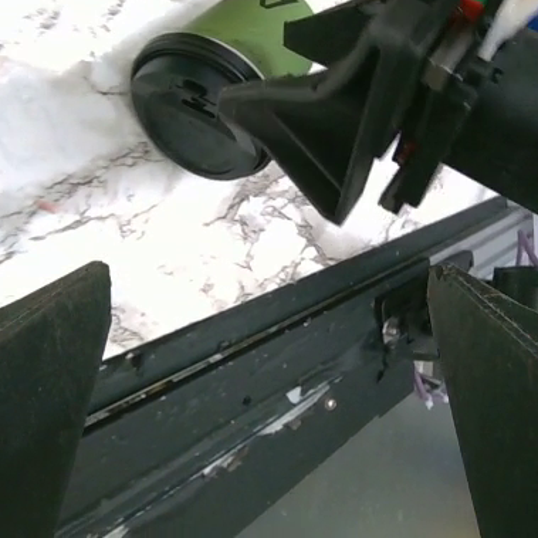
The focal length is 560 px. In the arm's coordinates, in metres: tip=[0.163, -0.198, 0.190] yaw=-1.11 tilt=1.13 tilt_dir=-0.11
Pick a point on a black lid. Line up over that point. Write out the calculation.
Black lid: at (180, 73)
Where the gripper would land: (1, 242)
Offset right in the image ≈ 0.062 m
Offset up in the image ≈ 0.082 m
Image right, in the arm's axes = (cos(yaw), sin(yaw)) = (cos(-1.11), sin(-1.11)) = (0.445, -0.896)
Image up, in the arm's axes = (-sin(yaw), cos(yaw)) = (0.896, 0.445)
Move = offset right × image right + offset up × image up = 0.062 × (0.445, -0.896) + 0.082 × (0.896, 0.445) = (0.101, -0.019) m
Goal = tip + move = (0.163, -0.198) + (0.101, -0.019) = (0.264, -0.217) m
Distance to move = √(0.101² + (-0.019)²) = 0.103 m
Lined up before moving (within 0.02 m)? 0.103 ≥ 0.02, so no
